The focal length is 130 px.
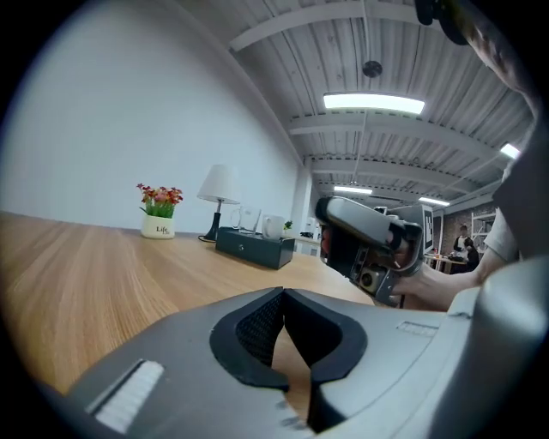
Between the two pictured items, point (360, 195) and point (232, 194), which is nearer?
point (232, 194)

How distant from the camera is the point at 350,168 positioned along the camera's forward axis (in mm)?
2901

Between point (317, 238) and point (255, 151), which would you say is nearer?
point (255, 151)

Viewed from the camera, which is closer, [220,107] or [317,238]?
[220,107]

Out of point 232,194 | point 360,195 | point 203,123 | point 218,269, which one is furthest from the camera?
point 360,195

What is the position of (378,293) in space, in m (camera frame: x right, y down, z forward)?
(0.133, 0.095, 0.129)

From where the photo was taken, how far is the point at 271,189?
212.5 centimetres

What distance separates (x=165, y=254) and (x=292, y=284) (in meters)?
0.320

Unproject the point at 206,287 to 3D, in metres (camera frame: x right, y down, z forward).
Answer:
(-0.112, 0.110, 0.182)

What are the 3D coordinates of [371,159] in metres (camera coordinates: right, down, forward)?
(2.395, -1.506, 2.629)

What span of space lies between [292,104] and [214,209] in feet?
7.045

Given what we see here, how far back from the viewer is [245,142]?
1434 millimetres

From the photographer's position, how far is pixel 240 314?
62mm

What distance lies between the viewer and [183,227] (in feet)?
3.179

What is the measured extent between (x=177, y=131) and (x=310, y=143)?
2749 mm

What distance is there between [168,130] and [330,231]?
48.62 inches

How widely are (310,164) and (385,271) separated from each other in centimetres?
349.7

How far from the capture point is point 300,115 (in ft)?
6.421

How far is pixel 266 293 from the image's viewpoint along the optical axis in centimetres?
9.2

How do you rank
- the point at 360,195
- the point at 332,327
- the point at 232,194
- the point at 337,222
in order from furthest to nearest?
the point at 360,195 > the point at 232,194 > the point at 337,222 > the point at 332,327

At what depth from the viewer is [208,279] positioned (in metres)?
0.212

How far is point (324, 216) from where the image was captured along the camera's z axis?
14.4cm

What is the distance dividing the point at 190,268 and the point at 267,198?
73.65 inches
